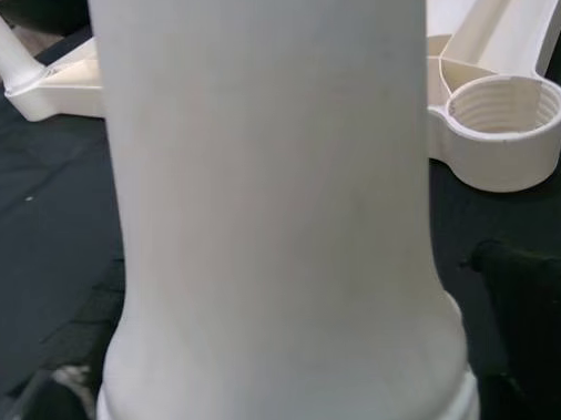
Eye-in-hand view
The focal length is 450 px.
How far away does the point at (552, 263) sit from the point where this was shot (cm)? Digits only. 8.0
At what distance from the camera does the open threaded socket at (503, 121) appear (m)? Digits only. 0.218
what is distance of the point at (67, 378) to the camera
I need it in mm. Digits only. 66
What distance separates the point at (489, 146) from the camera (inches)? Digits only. 8.0
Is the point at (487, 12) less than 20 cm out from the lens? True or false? False
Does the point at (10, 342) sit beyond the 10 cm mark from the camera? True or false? True
